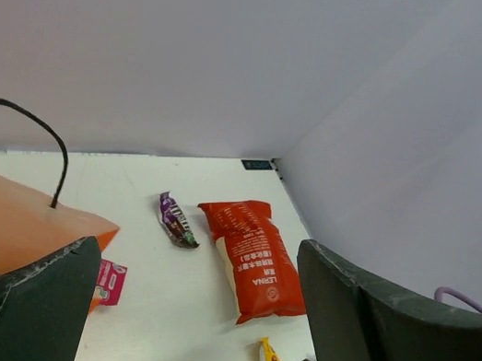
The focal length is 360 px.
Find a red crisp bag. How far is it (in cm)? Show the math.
Position in the image: (252, 269)
Edges: (235, 201), (272, 314)
Apparent span = √((272 − 235)² + (314 − 201)²) = 119 px
Real span ≈ 22.8 cm
Distance = focal length × real span / apparent span = 360 × 22.8 / 119 = 69.0 cm
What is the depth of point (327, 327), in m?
0.111
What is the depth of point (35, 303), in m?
0.097
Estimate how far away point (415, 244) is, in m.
0.794
